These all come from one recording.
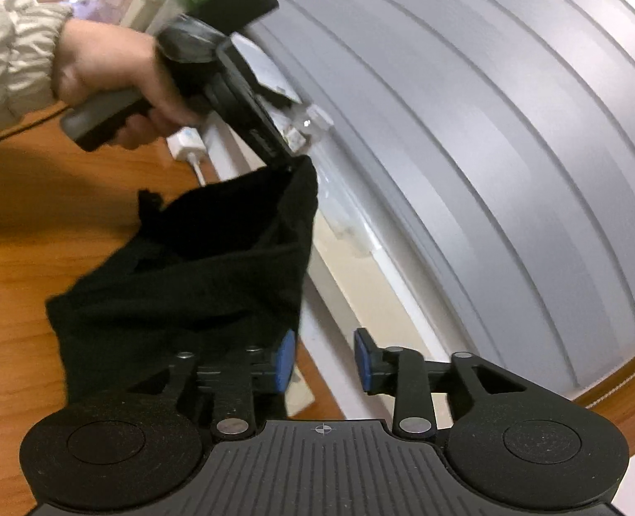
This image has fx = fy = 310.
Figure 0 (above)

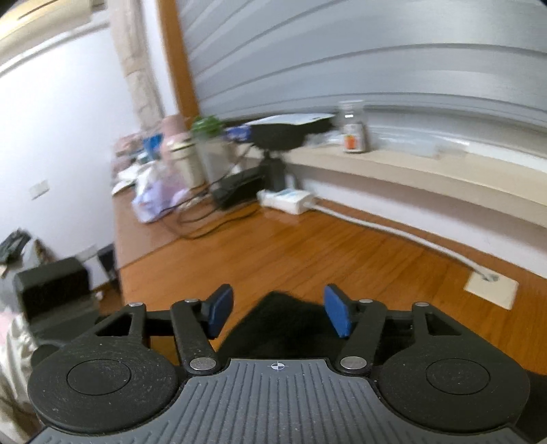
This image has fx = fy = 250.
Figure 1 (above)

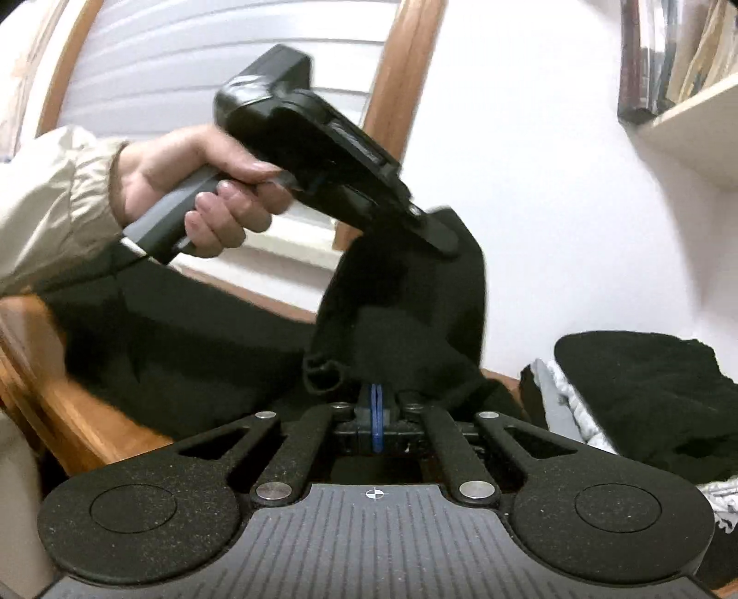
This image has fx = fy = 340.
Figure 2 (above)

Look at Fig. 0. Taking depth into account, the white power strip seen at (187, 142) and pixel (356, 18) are 34.7 centimetres apart.
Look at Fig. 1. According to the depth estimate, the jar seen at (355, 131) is 37.2 centimetres from the camera.
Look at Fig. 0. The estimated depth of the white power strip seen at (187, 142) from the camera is 40.6 centimetres.
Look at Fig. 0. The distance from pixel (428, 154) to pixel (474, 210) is 9.4 centimetres.
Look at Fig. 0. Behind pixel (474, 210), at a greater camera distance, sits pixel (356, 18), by 6.0 centimetres.
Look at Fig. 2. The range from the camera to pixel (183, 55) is 56.1 centimetres.
